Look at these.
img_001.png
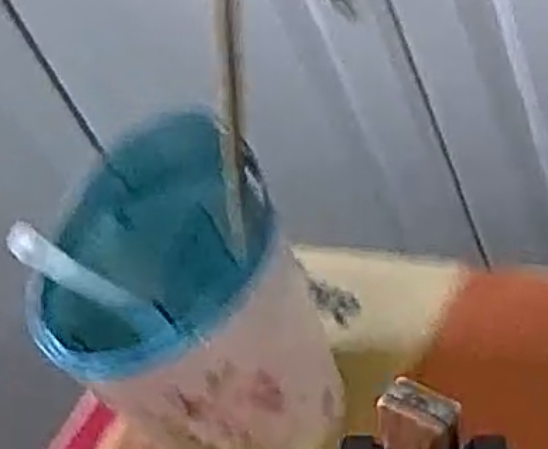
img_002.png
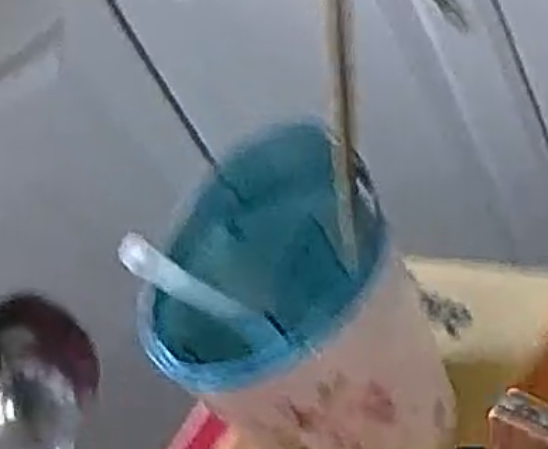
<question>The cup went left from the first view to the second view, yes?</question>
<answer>no</answer>
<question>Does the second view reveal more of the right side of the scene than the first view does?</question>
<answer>no</answer>
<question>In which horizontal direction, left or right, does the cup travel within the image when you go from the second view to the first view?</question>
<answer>left</answer>
